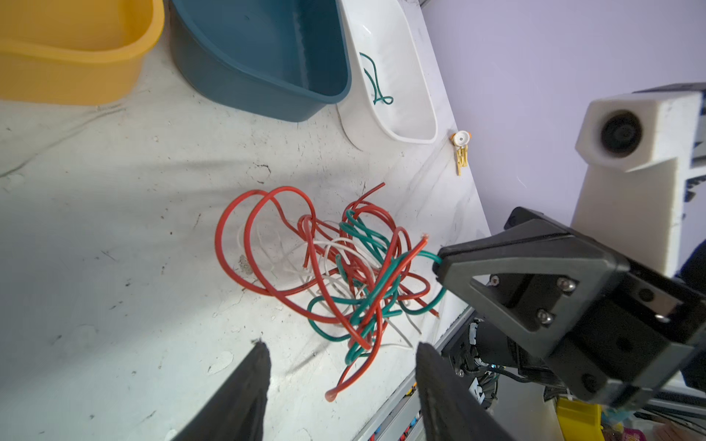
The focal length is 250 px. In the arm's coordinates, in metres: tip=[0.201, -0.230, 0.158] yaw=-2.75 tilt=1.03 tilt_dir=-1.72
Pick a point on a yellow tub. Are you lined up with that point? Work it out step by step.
Yellow tub: pixel (109, 32)
Going straight down, the gripper lands at: (226, 339)
Error right in the picture ≈ -0.119 m
Error up in the picture ≈ 0.203 m
Picture right, in the arm's axes = (cos(yaw), sin(yaw)) = (cos(-2.75), sin(-2.75)) = (-0.924, -0.382)
Picture up, in the arm's axes = (-sin(yaw), cos(yaw)) = (0.382, -0.924)
Move = error right × picture right + error up × picture up = -0.119 × (-0.924, -0.382) + 0.203 × (0.382, -0.924) = (0.188, -0.142) m
Target = tip + move = (0.201, -0.230) + (0.188, -0.142) = (0.389, -0.372) m
Length of the move = √(0.188² + (-0.142)²) = 0.236 m
Lined up (within 0.02 m)? 0.236 ≥ 0.02, so no
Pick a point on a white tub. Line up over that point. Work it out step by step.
White tub: pixel (393, 120)
Going straight down, the gripper lands at: (226, 339)
Error right in the picture ≈ 0.217 m
Error up in the picture ≈ 0.308 m
Picture right, in the arm's axes = (cos(yaw), sin(yaw)) = (cos(-2.75), sin(-2.75)) = (-0.924, -0.382)
Picture up, in the arm's axes = (-sin(yaw), cos(yaw)) = (0.382, -0.924)
Move = error right × picture right + error up × picture up = 0.217 × (-0.924, -0.382) + 0.308 × (0.382, -0.924) = (-0.083, -0.367) m
Target = tip + move = (0.201, -0.230) + (-0.083, -0.367) = (0.118, -0.597) m
Length of the move = √((-0.083)² + (-0.367)²) = 0.376 m
Already lined up (within 0.02 m)? 0.376 ≥ 0.02, so no
